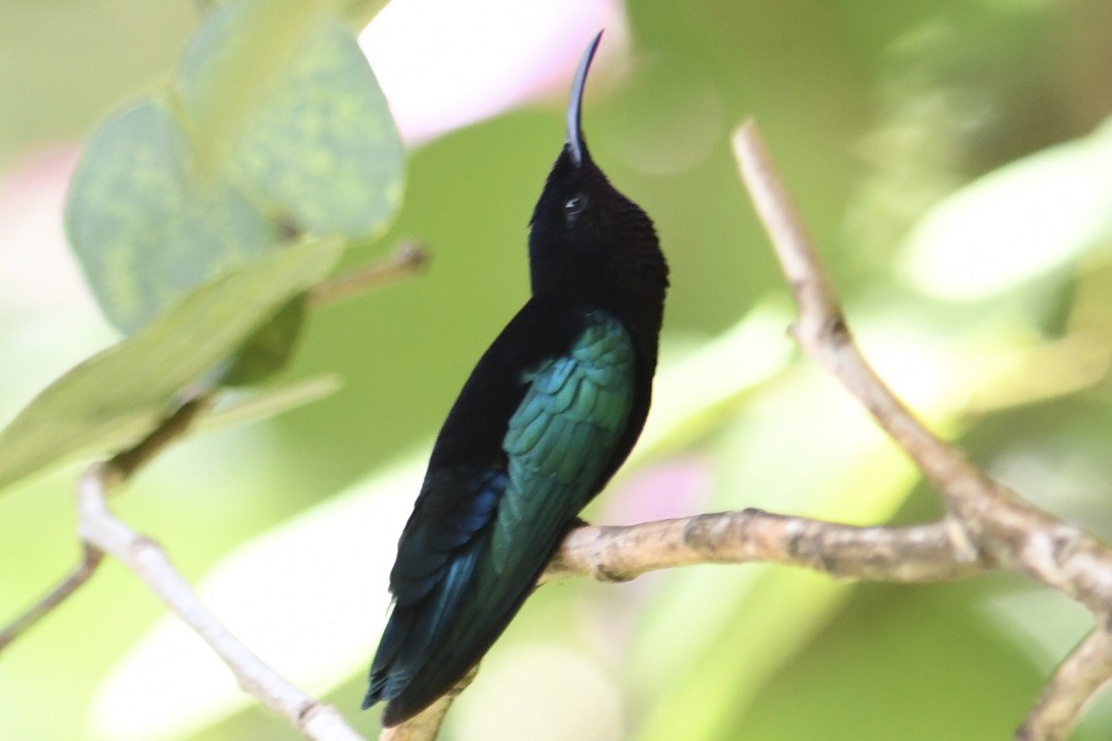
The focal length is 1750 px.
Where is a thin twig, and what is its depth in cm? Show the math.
Location: (766, 549)
Edge pixels: (563, 546), (983, 566)
Apparent size = sqrt((983 - 563)^2 + (566 - 546)^2) = 420 px
True size: about 5.1 cm
Distance = focal length * true size / apparent size = 1750 * 5.1 / 420 = 21.2 cm
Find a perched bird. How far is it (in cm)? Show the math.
Location: (529, 427)
Edge pixels: (401, 722), (596, 38)
Apparent size = sqrt((596 - 401)^2 + (722 - 38)^2) = 711 px
True size: about 11.3 cm
Distance = focal length * true size / apparent size = 1750 * 11.3 / 711 = 27.8 cm
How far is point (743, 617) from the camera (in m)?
0.367
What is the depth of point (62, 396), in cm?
24.7
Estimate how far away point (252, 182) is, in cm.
27.6
